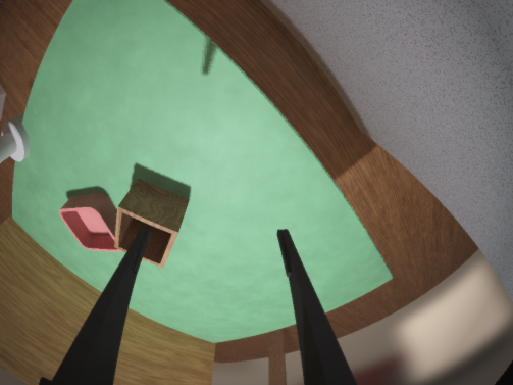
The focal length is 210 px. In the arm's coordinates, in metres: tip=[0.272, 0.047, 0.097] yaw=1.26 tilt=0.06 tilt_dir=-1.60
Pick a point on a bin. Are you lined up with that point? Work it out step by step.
Bin: at (151, 212)
Going straight down, the gripper lands at: (228, 135)
Offset right in the picture ≈ -0.100 m
Offset up in the picture ≈ -0.086 m
Picture right, in the arm's axes = (cos(yaw), sin(yaw)) = (cos(1.26), sin(1.26)) = (0.306, 0.952)
Picture up, in the arm's axes = (-sin(yaw), cos(yaw)) = (-0.952, 0.306)
Move = offset right * picture right + offset up * picture up = -0.100 * (0.306, 0.952) + (-0.086) * (-0.952, 0.306) = (0.051, -0.122) m
New position = tip + move = (0.272, 0.047) + (0.051, -0.122) = (0.323, -0.075) m
Distance to move = sqrt(0.051^2 + (-0.122)^2) = 0.132 m
Lined up (within 0.02 m)? 0.132 >= 0.02, so no
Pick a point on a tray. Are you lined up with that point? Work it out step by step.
Tray: at (90, 222)
Going straight down, the gripper lands at: (228, 135)
Offset right in the picture ≈ -0.286 m
Offset up in the picture ≈ -0.183 m
Picture right, in the arm's axes = (cos(yaw), sin(yaw)) = (cos(1.26), sin(1.26)) = (0.306, 0.952)
Picture up, in the arm's axes = (-sin(yaw), cos(yaw)) = (-0.952, 0.306)
Move = offset right * picture right + offset up * picture up = -0.286 * (0.306, 0.952) + (-0.183) * (-0.952, 0.306) = (0.087, -0.328) m
New position = tip + move = (0.272, 0.047) + (0.087, -0.328) = (0.359, -0.281) m
Distance to move = sqrt(0.087^2 + (-0.328)^2) = 0.339 m
Lined up (within 0.02 m)? 0.339 >= 0.02, so no
